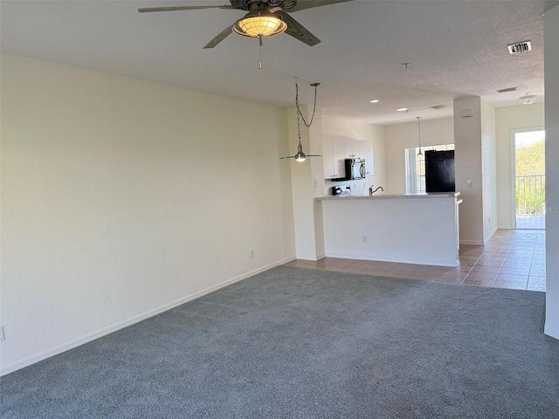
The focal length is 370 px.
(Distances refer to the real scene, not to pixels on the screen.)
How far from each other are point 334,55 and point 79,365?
346 centimetres

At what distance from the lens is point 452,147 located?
8.55 metres

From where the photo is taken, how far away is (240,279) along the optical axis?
5094mm

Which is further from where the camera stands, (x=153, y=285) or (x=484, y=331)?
(x=153, y=285)

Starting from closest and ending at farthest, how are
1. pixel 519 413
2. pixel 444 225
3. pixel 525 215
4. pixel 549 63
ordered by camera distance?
pixel 519 413, pixel 549 63, pixel 444 225, pixel 525 215

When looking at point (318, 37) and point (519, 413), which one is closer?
point (519, 413)

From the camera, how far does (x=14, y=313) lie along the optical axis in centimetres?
294

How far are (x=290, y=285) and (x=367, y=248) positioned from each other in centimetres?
184

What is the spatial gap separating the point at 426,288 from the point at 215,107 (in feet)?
11.3

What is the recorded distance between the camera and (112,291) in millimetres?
3607

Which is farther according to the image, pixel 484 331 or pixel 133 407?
pixel 484 331

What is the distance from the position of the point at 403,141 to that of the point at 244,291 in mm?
6395

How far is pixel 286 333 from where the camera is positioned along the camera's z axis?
3.29 metres

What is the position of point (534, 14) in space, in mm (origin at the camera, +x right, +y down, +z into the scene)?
(1892, -1451, 2736)

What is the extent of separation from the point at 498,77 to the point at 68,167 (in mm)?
5014

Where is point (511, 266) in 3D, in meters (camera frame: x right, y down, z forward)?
(3.11, 0.77, 4.93)

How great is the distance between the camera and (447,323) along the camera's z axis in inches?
130

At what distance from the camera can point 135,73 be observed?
3678 mm

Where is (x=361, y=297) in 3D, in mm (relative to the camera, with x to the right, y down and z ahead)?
(916, 984, 4129)

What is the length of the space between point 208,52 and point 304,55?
2.87 feet

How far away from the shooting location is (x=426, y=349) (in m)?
2.84

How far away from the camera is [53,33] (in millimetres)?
2607

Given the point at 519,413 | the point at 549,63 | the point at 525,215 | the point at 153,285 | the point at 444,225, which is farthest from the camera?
the point at 525,215
